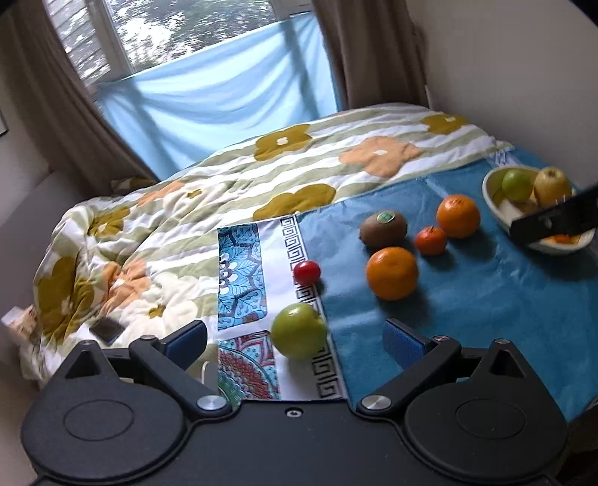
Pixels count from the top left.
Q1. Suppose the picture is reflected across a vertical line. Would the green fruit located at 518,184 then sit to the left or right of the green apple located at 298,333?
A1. left

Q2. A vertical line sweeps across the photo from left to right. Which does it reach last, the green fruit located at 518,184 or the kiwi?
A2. the green fruit

